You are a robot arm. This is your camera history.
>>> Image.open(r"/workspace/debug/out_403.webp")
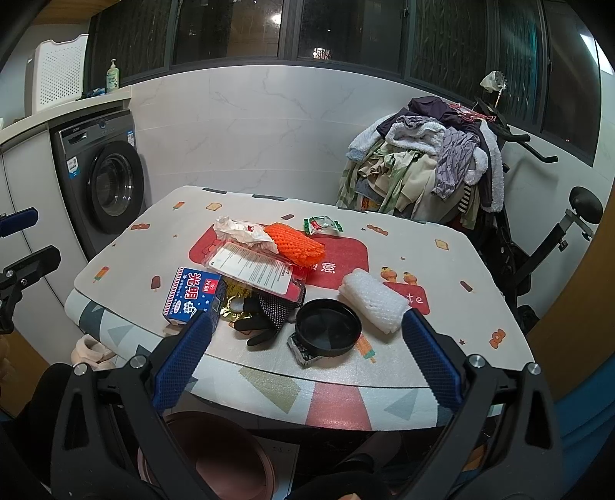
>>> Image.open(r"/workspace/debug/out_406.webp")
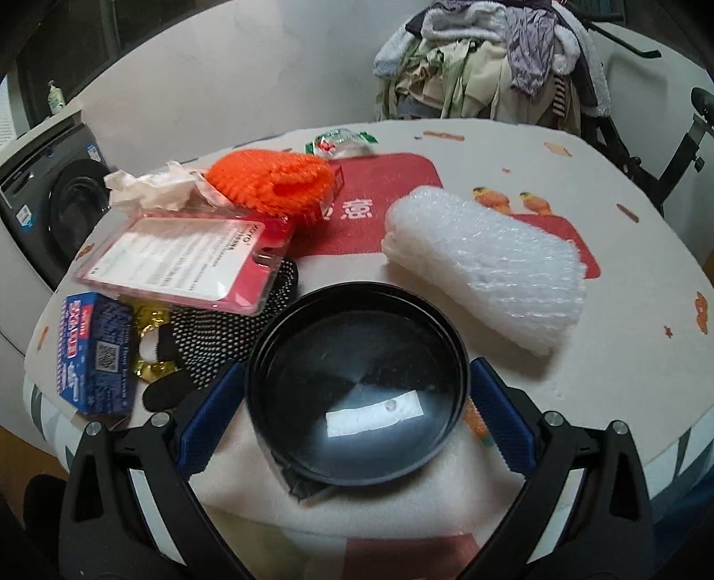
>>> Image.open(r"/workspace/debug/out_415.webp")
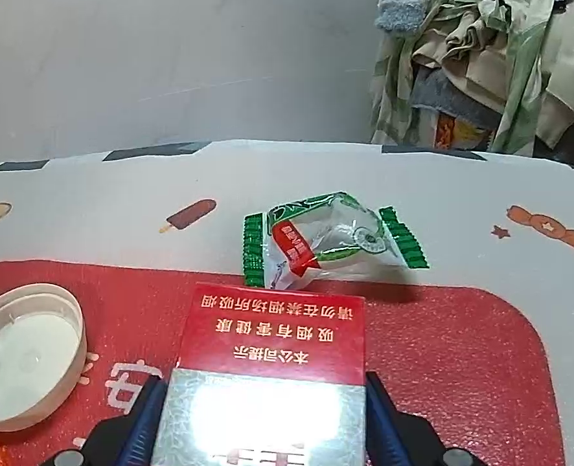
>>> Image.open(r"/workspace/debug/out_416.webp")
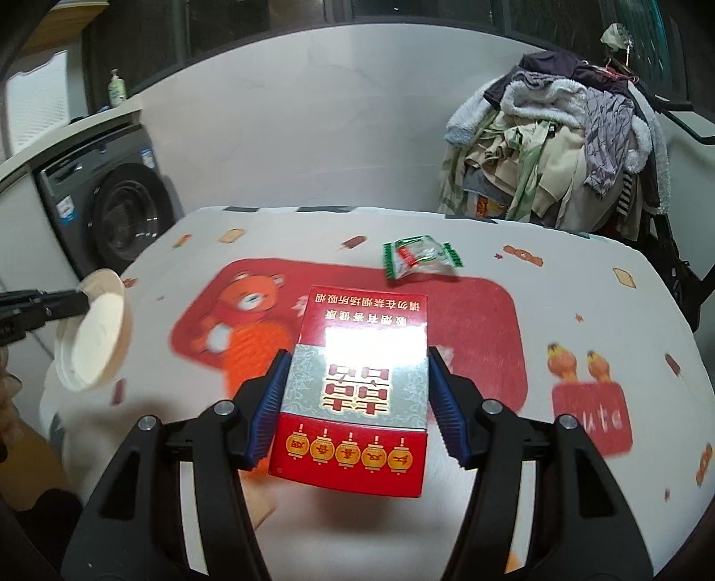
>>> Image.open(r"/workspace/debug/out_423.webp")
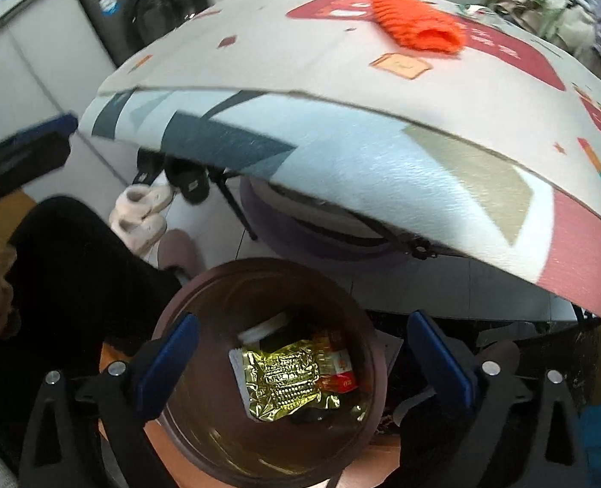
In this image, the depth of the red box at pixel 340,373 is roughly 0.303 metres.
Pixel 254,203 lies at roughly 0.528 metres from the camera.
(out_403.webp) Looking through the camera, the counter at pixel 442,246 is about 0.569 metres away.
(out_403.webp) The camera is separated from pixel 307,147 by 1.226 metres.
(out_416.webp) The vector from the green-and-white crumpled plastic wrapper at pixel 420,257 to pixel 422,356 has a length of 0.208 metres.
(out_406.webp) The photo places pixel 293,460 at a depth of 0.094 metres.
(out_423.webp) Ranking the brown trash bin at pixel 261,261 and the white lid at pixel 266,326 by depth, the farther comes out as the white lid.
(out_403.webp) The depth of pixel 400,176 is 0.840 metres.
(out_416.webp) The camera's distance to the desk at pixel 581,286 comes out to 0.268 metres.
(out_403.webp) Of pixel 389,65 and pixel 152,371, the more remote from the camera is pixel 389,65.
